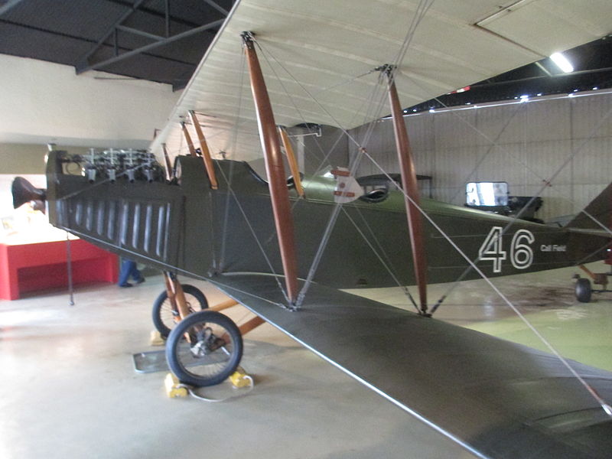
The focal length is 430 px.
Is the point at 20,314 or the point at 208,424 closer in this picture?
the point at 208,424

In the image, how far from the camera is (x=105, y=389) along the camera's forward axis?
3389 millimetres

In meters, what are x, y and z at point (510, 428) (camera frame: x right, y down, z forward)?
(0.57, 0.56, 1.21)

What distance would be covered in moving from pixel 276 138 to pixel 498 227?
3.14 m

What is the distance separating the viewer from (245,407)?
3.03 m

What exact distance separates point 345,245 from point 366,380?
104 inches

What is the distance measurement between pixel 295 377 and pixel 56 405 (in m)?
1.76

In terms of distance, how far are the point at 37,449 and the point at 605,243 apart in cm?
604

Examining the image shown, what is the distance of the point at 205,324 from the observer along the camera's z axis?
3482 millimetres

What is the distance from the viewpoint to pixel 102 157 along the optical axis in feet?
12.9

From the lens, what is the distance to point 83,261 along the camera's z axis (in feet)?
27.7

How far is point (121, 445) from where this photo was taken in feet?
8.43

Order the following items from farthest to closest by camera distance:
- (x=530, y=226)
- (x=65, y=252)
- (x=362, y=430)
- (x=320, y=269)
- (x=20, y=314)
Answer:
(x=65, y=252)
(x=20, y=314)
(x=530, y=226)
(x=320, y=269)
(x=362, y=430)

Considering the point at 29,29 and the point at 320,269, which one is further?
the point at 29,29

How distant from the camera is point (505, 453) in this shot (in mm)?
1079

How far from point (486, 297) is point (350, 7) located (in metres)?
5.04

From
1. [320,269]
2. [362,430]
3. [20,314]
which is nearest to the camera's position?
[362,430]

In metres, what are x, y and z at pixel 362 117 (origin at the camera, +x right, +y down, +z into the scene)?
(0.60, -1.19, 4.61)

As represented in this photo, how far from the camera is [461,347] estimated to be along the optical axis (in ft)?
6.50

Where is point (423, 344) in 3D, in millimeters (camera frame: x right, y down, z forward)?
(542, 531, 2004)

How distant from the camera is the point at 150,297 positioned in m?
6.87

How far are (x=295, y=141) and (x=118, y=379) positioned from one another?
599cm
